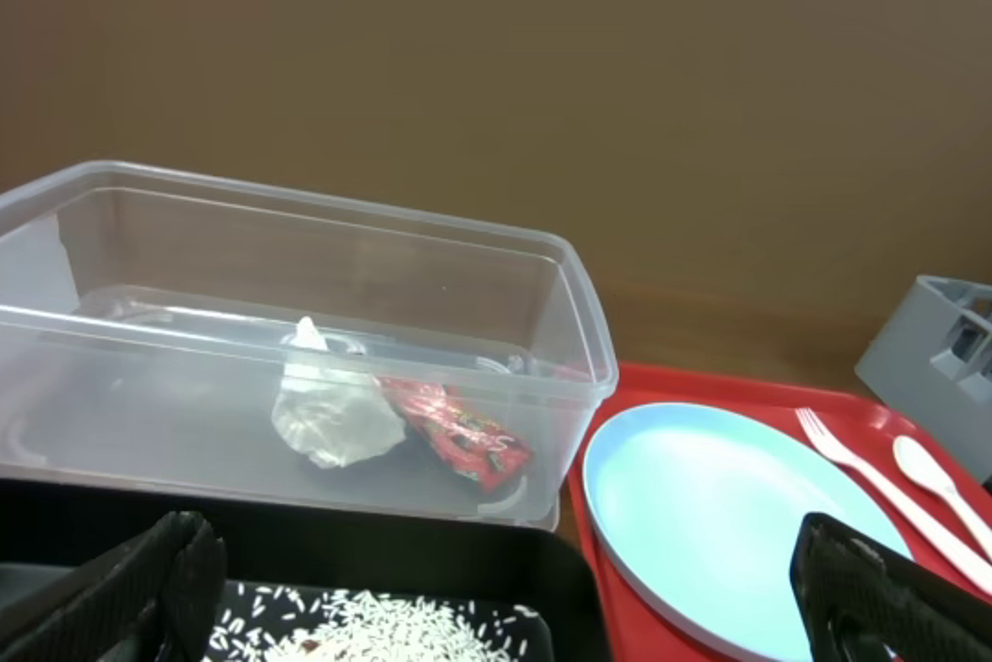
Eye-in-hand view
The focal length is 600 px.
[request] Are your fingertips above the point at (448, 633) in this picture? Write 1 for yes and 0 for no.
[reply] 1
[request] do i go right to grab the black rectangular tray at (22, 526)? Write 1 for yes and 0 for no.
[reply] 0
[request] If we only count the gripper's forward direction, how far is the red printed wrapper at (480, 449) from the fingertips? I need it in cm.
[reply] 15.6
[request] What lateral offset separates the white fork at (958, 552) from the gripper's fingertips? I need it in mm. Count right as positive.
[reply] 267
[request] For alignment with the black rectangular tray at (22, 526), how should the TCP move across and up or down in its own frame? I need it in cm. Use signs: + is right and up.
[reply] -19.9, -10.5
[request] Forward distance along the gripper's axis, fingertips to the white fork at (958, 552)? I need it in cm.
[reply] 18.8
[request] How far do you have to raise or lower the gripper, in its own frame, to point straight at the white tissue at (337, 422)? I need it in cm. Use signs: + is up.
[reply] -8.1
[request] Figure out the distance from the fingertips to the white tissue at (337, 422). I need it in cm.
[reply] 18.8
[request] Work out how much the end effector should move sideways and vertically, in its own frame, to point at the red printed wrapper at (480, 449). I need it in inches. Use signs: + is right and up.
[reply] -0.5, -3.9
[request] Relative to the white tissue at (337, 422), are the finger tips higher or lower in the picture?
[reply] lower
